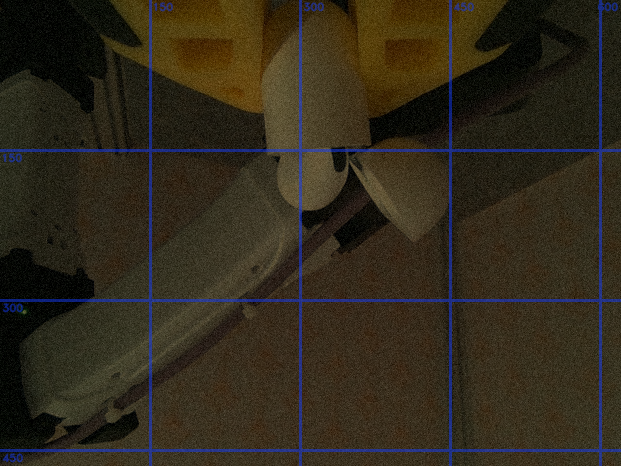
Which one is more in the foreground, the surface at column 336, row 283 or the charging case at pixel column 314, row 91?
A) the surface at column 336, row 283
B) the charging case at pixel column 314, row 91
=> B
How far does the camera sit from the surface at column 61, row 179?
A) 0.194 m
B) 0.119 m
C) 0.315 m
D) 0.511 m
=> C
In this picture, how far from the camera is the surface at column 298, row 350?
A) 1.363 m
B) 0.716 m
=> B
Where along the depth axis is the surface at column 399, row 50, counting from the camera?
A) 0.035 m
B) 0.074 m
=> B
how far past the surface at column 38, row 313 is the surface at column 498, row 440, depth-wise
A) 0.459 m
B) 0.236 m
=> A
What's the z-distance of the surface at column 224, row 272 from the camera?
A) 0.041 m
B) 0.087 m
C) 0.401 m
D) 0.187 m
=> D
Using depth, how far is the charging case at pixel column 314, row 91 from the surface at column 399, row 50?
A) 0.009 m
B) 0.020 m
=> B
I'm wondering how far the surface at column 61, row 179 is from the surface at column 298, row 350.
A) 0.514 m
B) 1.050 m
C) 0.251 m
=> A
